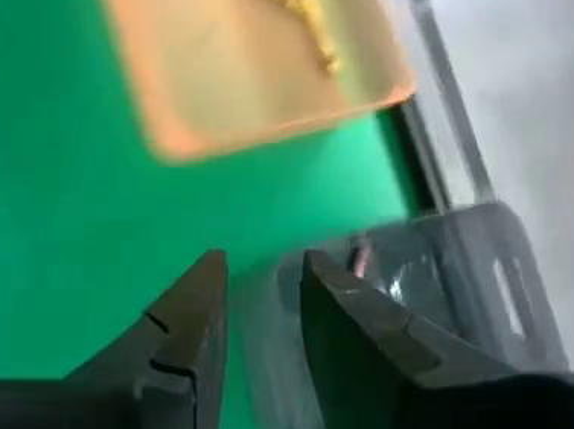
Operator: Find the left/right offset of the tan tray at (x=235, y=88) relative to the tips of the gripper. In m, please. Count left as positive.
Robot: 0.006
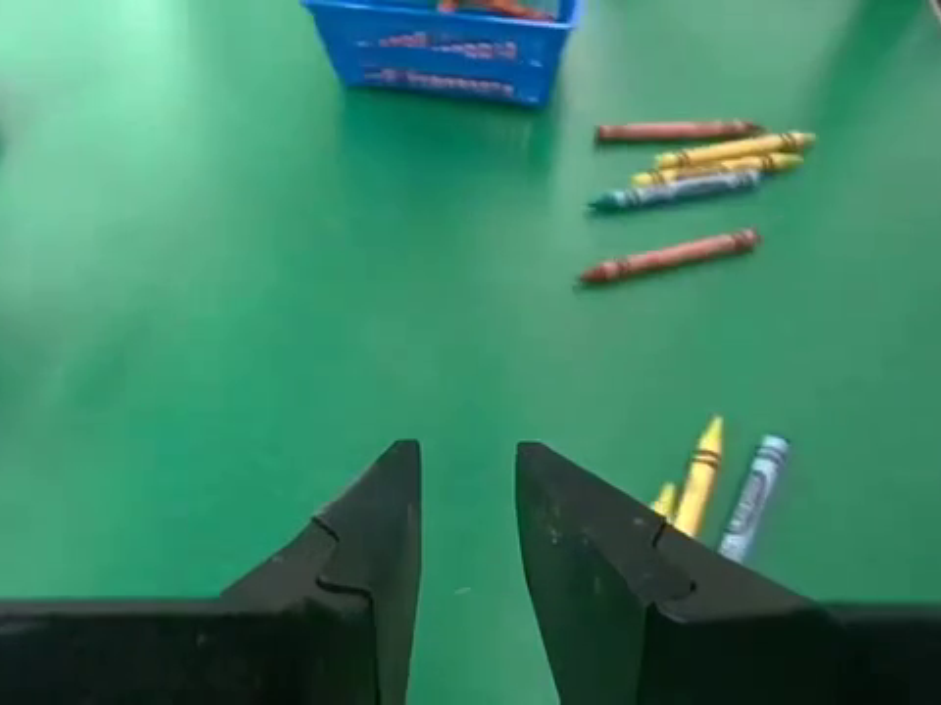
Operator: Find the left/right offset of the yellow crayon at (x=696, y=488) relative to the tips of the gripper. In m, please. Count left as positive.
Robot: -0.094
